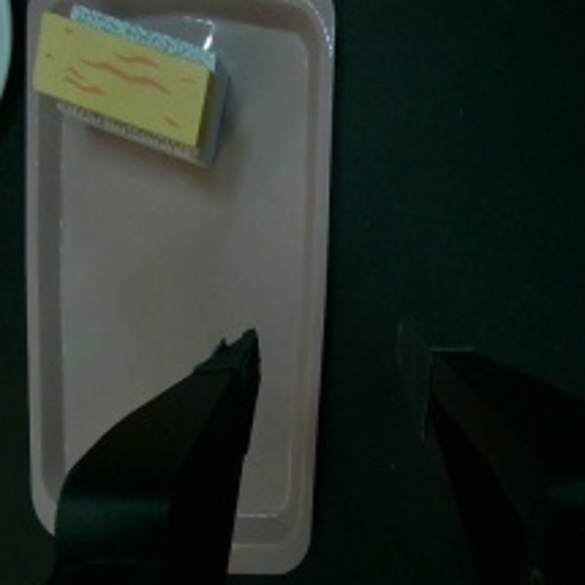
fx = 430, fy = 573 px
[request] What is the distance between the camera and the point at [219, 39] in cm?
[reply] 23.0 cm
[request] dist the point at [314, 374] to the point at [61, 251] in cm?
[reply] 14.9 cm
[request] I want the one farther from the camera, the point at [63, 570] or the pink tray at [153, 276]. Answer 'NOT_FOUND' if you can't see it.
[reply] The pink tray at [153, 276]
